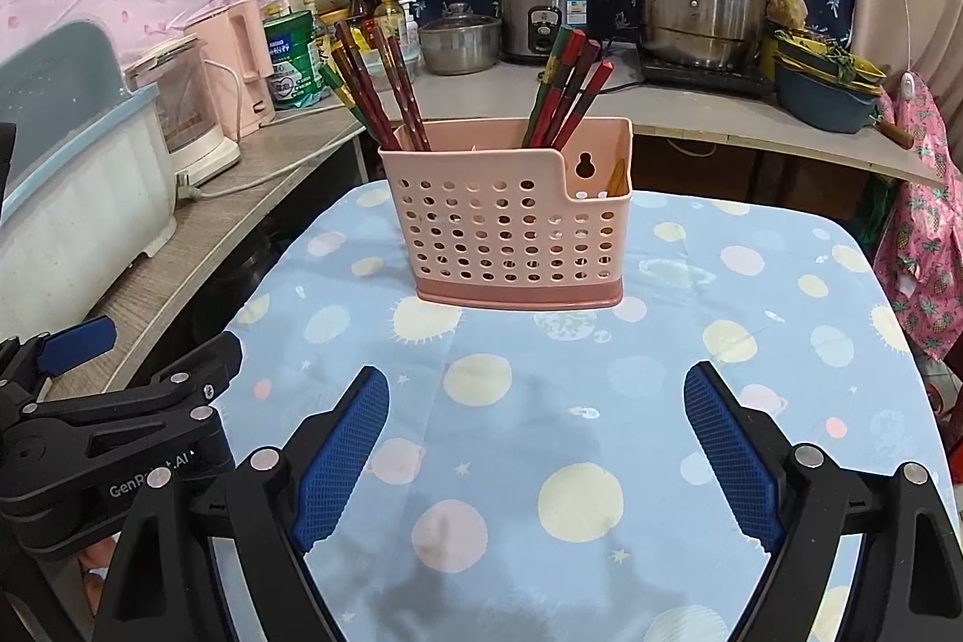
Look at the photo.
The pink basket is approximately 18 cm in width.
In the comparison between the pink basket and the blue dotted cloth at <536, 526>, the closer to the camera is the blue dotted cloth.
From where the picture was taken, the green chopstick at <563, 32> is about 22 cm away.
